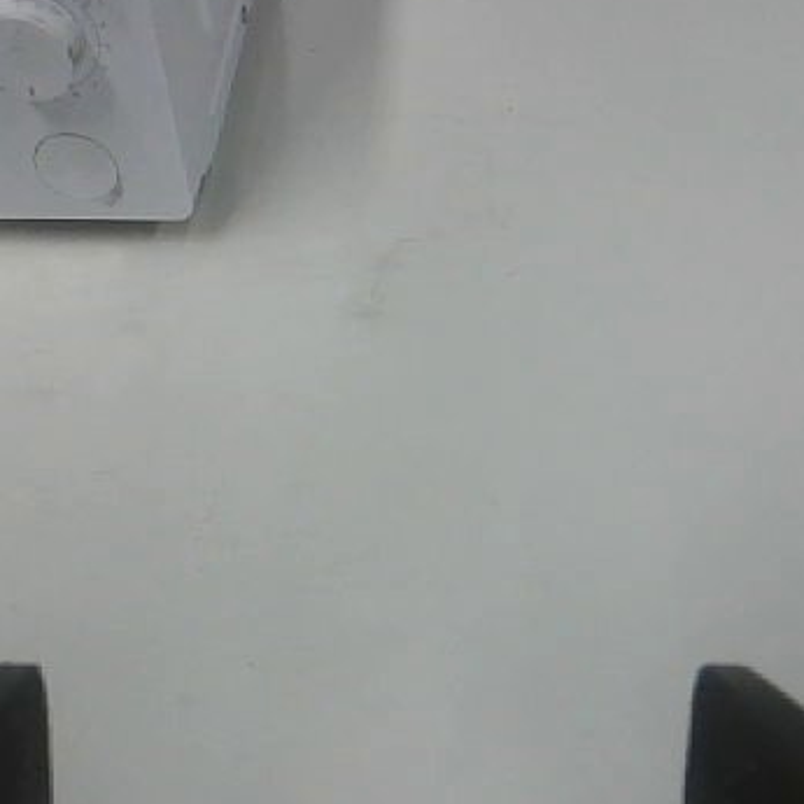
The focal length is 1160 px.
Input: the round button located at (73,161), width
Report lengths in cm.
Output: 3.5 centimeters
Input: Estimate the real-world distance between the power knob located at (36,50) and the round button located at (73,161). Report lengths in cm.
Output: 6.6 centimeters
